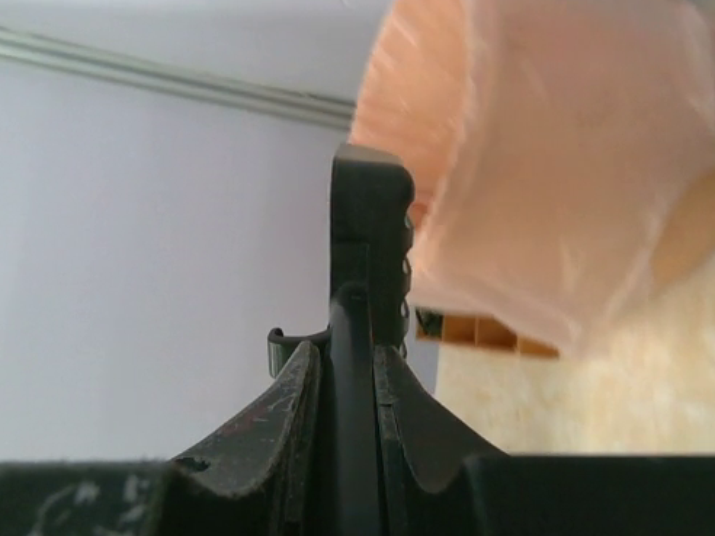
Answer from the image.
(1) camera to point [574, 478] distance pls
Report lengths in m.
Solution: About 0.03 m.
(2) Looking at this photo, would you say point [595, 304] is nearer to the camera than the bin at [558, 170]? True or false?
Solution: false
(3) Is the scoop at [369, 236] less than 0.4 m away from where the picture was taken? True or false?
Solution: true
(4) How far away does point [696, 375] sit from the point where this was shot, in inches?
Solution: The depth is 17 in.
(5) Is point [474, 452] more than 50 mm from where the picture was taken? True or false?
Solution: true
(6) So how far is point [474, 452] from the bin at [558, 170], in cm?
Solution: Best guess: 28 cm.
